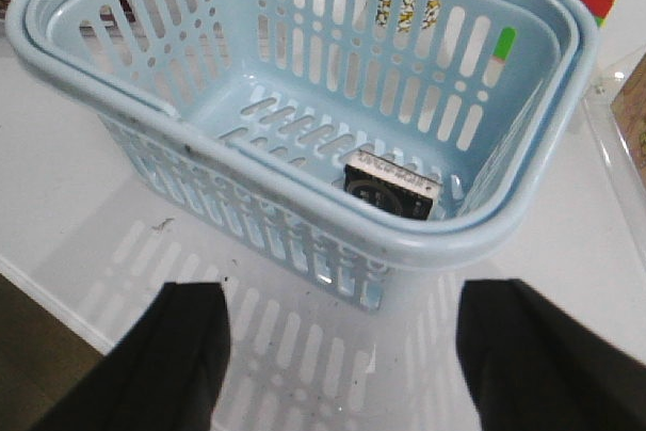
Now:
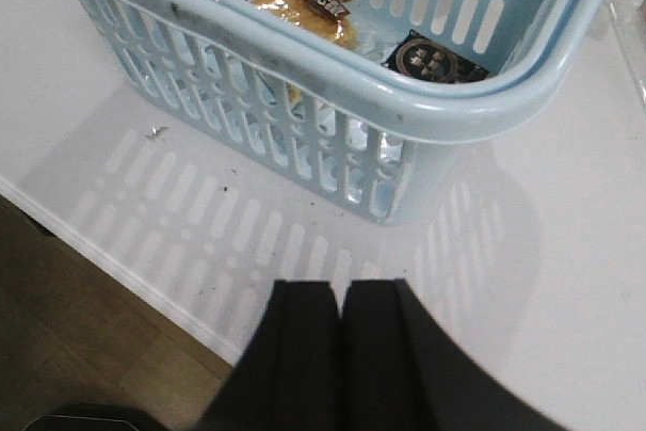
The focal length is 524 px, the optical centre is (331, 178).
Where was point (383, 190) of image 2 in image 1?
[373, 287]
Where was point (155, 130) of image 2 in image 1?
[161, 222]
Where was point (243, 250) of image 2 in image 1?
[242, 340]
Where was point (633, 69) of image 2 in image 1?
[606, 162]
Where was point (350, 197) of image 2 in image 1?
[343, 289]
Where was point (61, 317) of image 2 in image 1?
[55, 378]
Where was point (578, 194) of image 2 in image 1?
[556, 284]
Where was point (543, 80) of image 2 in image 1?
[507, 219]
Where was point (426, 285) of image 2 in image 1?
[415, 375]
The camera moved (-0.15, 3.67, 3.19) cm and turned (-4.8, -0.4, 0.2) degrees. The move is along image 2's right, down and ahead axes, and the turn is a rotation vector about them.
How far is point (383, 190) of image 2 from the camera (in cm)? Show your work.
Same point in image 1: (373, 287)
Lens distortion: small
With the camera's turn undone = (373, 287) rotated by (4.8, 0.4, -0.2) degrees = (376, 242)
Parallax in y = 242 - 190 = 52 px
Pixels from centre = 242 - 178 = 64 px
Depth = (focal length * move down - pixels from centre * move ahead) / parallax = (524 * 3.67 - 64 * 3.19) / 52 = (1923.08 - 204.16) / 52 = 1718.92 / 52 = 33.1 cm
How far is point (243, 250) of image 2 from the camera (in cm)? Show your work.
Same point in image 1: (242, 340)
Lens distortion: small
With the camera's turn undone = (242, 340) rotated by (4.8, 0.4, -0.2) degrees = (248, 293)
Parallax in y = 293 - 250 = 43 px
Pixels from centre = 293 - 178 = 115 px
Depth = (focal length * move down - pixels from centre * move ahead) / parallax = (524 * 3.67 - 115 * 3.19) / 43 = (1923.08 - 366.85) / 43 = 1556.23 / 43 = 36.2 cm
